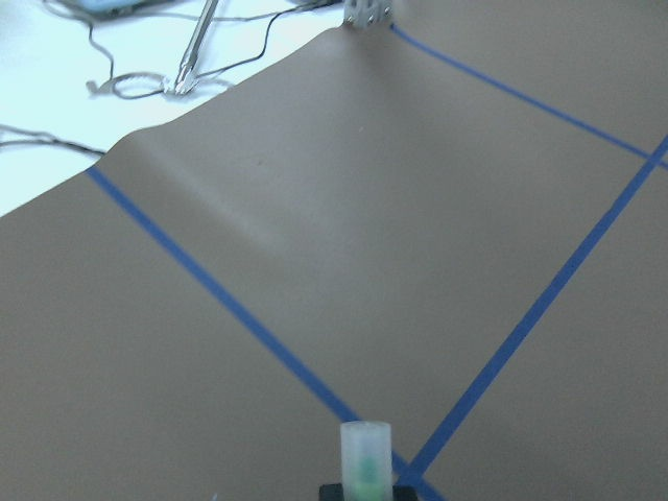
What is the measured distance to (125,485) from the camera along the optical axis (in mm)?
307

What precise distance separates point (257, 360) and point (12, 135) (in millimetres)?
537

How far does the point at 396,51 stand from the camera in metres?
0.613

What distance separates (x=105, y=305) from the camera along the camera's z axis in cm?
38.6

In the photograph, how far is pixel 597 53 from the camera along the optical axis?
2.031 feet

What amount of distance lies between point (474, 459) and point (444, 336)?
9.0cm

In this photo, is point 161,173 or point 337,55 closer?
point 161,173

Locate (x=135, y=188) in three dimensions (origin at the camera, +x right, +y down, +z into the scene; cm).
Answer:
(-19.0, -6.1, 46.3)

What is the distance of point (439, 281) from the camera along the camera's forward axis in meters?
0.404

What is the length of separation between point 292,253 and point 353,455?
0.903 ft

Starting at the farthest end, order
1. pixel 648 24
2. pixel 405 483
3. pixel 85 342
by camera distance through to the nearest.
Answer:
pixel 648 24 > pixel 85 342 > pixel 405 483

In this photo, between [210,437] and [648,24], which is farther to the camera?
[648,24]

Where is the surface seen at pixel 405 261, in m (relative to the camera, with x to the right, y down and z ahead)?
(0.061, 0.008, 0.417)

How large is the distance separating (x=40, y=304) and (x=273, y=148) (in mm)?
255

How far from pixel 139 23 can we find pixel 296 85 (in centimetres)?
45.6

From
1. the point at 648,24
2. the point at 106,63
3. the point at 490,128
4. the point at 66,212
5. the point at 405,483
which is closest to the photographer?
the point at 405,483

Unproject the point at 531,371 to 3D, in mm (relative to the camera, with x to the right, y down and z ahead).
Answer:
(146, 87, 357)

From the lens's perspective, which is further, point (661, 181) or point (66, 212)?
point (661, 181)

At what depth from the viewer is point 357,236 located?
0.432 m

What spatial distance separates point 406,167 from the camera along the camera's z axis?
487mm

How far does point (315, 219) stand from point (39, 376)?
0.249 m

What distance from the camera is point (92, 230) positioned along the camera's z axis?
0.432 meters

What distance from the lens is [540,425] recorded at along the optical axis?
334mm
